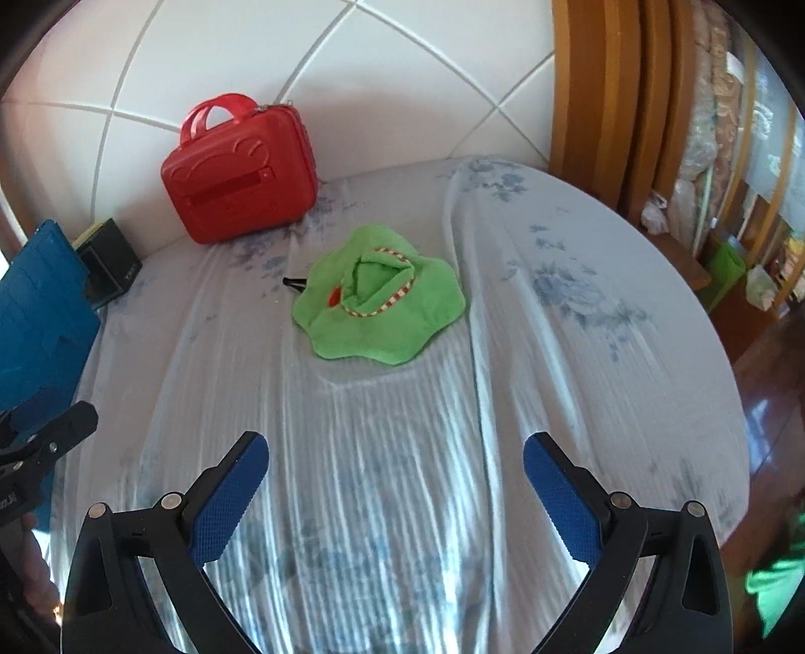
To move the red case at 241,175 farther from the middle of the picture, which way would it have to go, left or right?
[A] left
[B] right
[A]
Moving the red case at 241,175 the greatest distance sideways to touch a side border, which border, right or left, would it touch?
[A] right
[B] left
[A]
